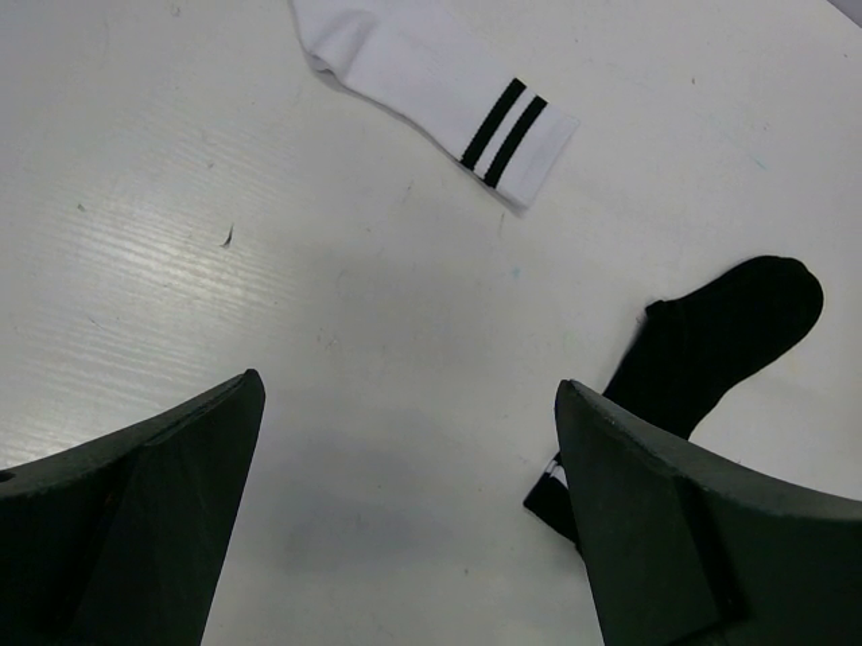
Cropping in from just one edge, from which edge, top or bottom, would the white sock at x=399, y=53 survive longer than the black fabric ankle sock at x=705, y=342?
Answer: bottom
In a mirror-image copy of this photo, is the striped cuff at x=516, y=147 to the right or left of the black fabric ankle sock at x=705, y=342?
Answer: right
For a viewer looking at a mirror reflection of this photo, which item sits on the right-hand side, the black fabric ankle sock at x=705, y=342 or the white sock at x=399, y=53?
Answer: the white sock
Ranked by vertical place in the image, with rank 1 nearest the top edge, which of the black fabric ankle sock at x=705, y=342 or the white sock at x=399, y=53 has the higher-numbered rank?
Answer: the black fabric ankle sock
